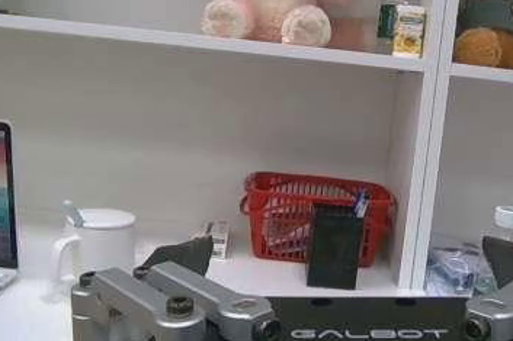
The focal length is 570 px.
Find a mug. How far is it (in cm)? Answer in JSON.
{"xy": [101, 244], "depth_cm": 69.4}
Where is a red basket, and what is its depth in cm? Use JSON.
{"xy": [278, 200], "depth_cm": 89.4}
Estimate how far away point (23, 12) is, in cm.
102.5
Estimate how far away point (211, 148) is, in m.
1.063
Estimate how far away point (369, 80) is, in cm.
106.1
